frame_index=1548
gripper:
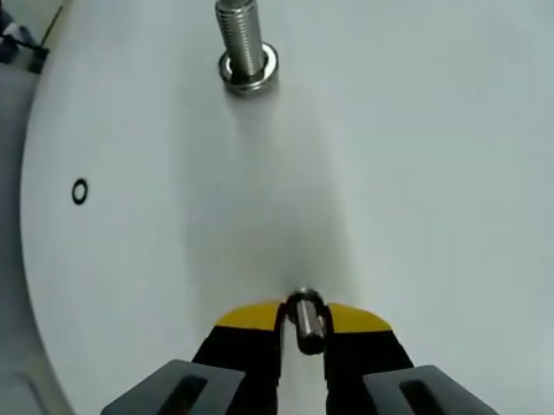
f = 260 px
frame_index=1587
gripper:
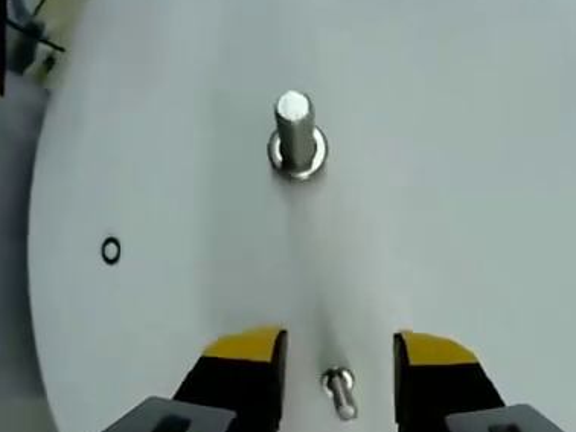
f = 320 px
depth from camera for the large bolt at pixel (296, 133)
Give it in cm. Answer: 15.0
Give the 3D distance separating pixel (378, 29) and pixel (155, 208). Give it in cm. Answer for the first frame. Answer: 20.4
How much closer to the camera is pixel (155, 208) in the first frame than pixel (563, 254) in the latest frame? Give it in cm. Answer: 3.3
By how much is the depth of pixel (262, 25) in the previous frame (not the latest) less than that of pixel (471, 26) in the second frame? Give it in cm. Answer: 6.8
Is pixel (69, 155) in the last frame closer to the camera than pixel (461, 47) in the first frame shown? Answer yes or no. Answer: No.
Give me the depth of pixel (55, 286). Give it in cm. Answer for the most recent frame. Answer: 19.9
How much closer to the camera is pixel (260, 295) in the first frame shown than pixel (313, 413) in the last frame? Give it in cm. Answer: 3.4
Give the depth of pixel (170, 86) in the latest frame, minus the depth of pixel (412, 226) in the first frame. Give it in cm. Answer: 9.0
